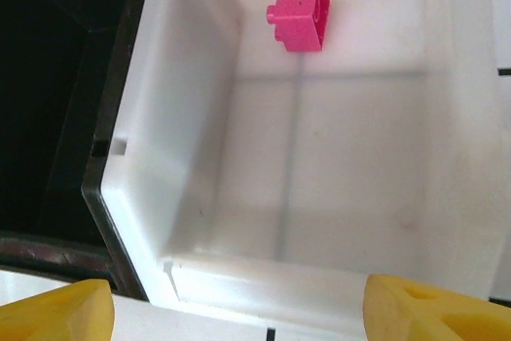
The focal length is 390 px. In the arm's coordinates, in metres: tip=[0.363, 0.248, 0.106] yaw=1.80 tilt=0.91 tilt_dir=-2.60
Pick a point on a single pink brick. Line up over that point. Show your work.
Single pink brick: pixel (301, 7)
Spot straight below the gripper: (288, 301)
Offset right in the image ≈ 0.016 m
Offset up in the image ≈ 0.130 m
Image right, in the arm's axes = (cos(yaw), sin(yaw)) = (cos(1.80), sin(1.80)) = (-0.227, 0.974)
Image up, in the arm's axes = (-sin(yaw), cos(yaw)) = (-0.974, -0.227)
Move = offset right × image right + offset up × image up = 0.016 × (-0.227, 0.974) + 0.130 × (-0.974, -0.227) = (-0.130, -0.014) m
New position = tip + move = (0.363, 0.248) + (-0.130, -0.014) = (0.233, 0.234) m
Length of the move = √((-0.130)² + (-0.014)²) = 0.131 m
Lined up to begin with (within 0.02 m)? 0.131 ≥ 0.02, so no
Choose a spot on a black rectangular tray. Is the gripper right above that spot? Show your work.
Black rectangular tray: pixel (33, 94)
Spot straight below the gripper: (288, 301)
Offset right in the image ≈ -0.152 m
Offset up in the image ≈ 0.123 m
Image right, in the arm's axes = (cos(yaw), sin(yaw)) = (cos(1.80), sin(1.80)) = (-0.227, 0.974)
Image up, in the arm's axes = (-sin(yaw), cos(yaw)) = (-0.974, -0.227)
Move = offset right × image right + offset up × image up = -0.152 × (-0.227, 0.974) + 0.123 × (-0.974, -0.227) = (-0.085, -0.176) m
New position = tip + move = (0.363, 0.248) + (-0.085, -0.176) = (0.278, 0.072) m
Length of the move = √((-0.085)² + (-0.176)²) = 0.195 m
Lined up (within 0.02 m)? 0.195 ≥ 0.02, so no
